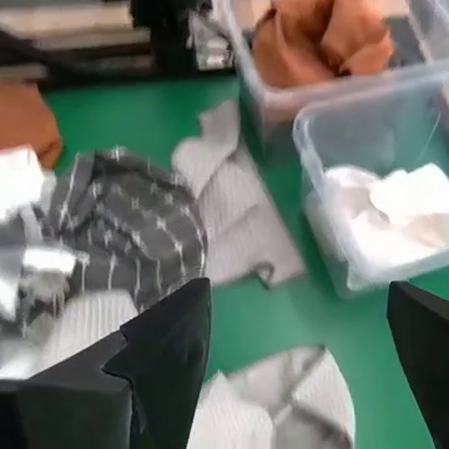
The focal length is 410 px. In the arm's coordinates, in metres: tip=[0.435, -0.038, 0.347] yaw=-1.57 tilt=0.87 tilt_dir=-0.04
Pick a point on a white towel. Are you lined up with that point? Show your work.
White towel: at (391, 212)
Spot straight below the gripper: (261, 407)
Gap right in the image ~ 0.116 m
Gap up in the image ~ 0.158 m
Image right, in the arm's axes = (cos(yaw), sin(yaw)) = (cos(-1.57), sin(-1.57)) = (0.001, -1.000)
Image up, in the arm's axes = (-sin(yaw), cos(yaw)) = (1.000, 0.001)
Move = gap right * image right + gap up * image up = 0.116 * (0.001, -1.000) + 0.158 * (1.000, 0.001) = (0.158, -0.116) m
New position = tip + move = (0.435, -0.038) + (0.158, -0.116) = (0.593, -0.154) m
Distance to move = sqrt(0.158**2 + (-0.116)**2) = 0.196 m
Lined up (within 0.02 m)? 0.196 >= 0.02, so no
